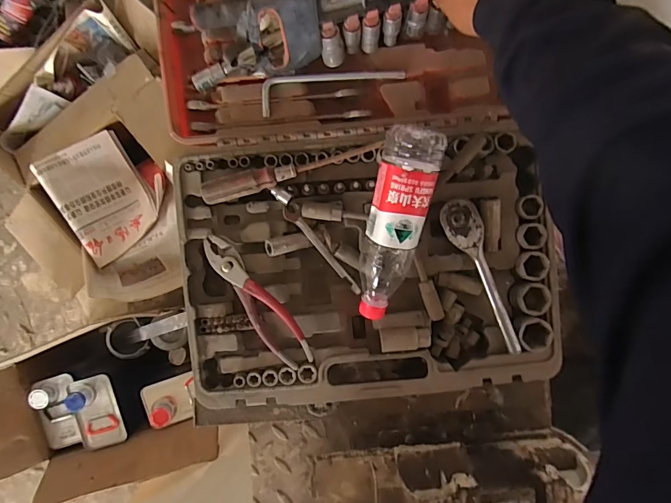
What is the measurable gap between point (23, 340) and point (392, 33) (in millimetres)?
1450

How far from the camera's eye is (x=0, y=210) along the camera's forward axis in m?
1.278

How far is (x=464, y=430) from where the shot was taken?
55.9 centimetres

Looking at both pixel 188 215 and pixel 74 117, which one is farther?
pixel 74 117

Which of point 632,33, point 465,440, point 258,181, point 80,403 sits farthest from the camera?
point 80,403

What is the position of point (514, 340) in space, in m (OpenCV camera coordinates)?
(0.221, 0.110, 0.517)

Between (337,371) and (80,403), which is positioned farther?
(80,403)

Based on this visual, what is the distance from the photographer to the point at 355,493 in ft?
1.630

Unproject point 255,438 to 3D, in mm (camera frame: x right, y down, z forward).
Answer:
(-112, 260, 569)

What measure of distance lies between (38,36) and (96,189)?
55.8 cm

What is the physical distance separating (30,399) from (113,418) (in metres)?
0.215

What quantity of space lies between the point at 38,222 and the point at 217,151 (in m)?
0.718

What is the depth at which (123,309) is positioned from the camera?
1.319 metres

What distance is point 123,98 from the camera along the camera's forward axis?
934 mm

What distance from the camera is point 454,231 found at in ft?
1.679

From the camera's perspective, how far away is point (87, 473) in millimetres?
932

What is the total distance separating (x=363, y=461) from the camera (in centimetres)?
52.0

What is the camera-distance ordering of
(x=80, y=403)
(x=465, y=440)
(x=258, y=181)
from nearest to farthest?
(x=258, y=181) → (x=465, y=440) → (x=80, y=403)

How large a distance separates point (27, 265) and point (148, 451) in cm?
77.0

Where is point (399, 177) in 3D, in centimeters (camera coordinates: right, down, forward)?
(6.5, -7.6, 42.4)

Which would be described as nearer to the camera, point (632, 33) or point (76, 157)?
point (632, 33)

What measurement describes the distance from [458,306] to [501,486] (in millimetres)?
224

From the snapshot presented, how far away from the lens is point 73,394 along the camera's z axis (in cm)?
93.9
